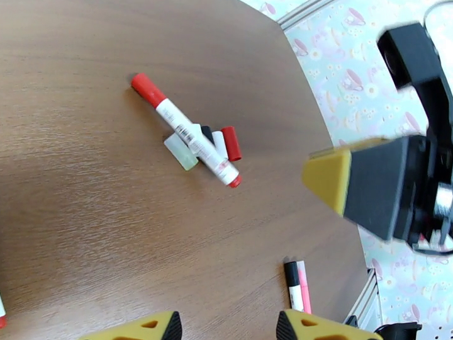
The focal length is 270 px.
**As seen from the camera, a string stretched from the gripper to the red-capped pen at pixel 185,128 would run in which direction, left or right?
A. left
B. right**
A

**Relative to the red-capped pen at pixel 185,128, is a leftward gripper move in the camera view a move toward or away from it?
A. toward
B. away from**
A

